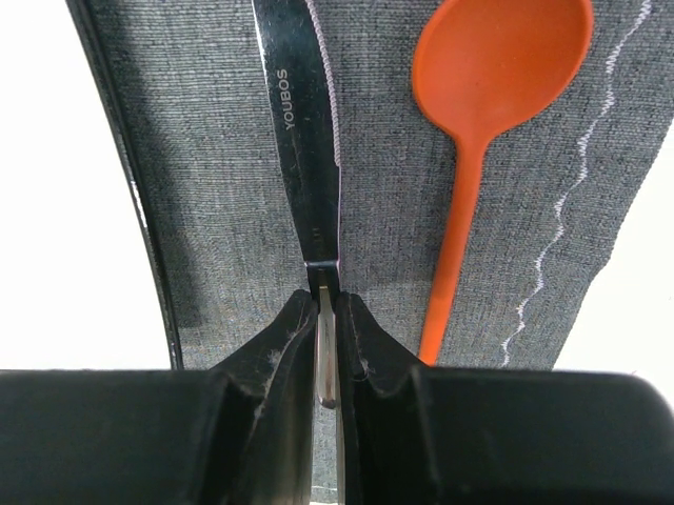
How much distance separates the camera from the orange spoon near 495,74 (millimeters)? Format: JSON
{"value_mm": 103}
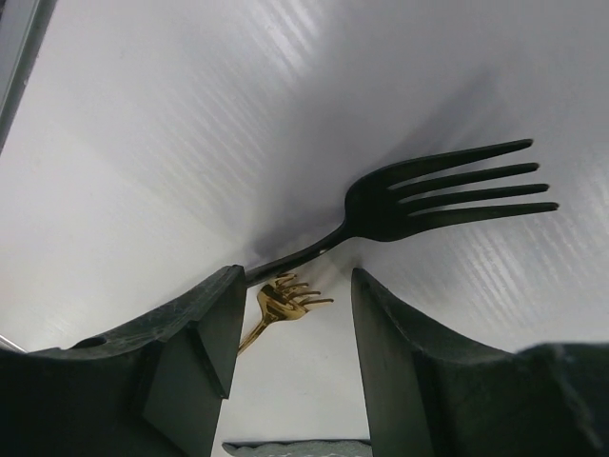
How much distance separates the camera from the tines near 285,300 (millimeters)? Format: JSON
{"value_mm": 172}
